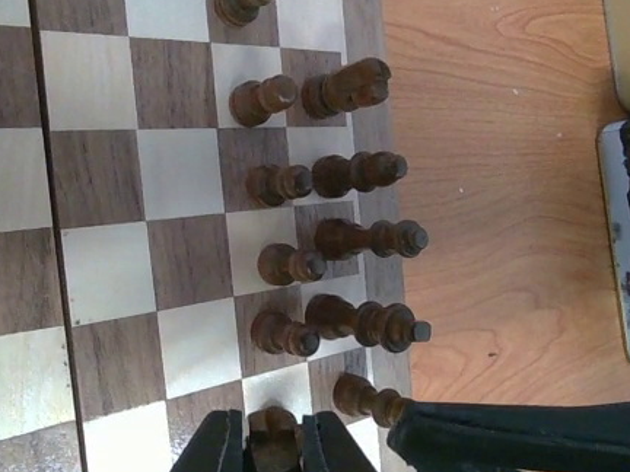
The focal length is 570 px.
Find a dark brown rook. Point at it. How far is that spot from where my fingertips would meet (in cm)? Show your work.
Where the fingertips would meet: pixel (274, 447), depth ≈ 9.5 cm
Dark brown rook: pixel (356, 85), depth ≈ 20.0 cm
Ahead = object depth - fingertip depth = 20.0 - 9.5 = 10.5 cm
Right of the fingertips ≈ 3.0 cm
Down from the fingertips ≈ -8.9 cm
Straight-line distance = sqrt(ahead^2 + right^2 + down^2) = sqrt(10.5^2 + 3.0^2 + (-8.9)^2) = 14.1 cm
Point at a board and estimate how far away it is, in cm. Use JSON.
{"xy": [35, 236], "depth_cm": 17.3}
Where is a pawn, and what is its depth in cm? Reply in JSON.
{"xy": [276, 332], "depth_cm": 20.2}
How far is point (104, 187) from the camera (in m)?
0.184
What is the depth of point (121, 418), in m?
0.186
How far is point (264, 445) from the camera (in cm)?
8.8
